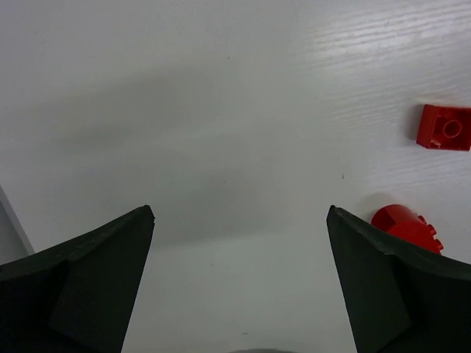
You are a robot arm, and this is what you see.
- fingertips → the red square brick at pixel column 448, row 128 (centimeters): 17.7
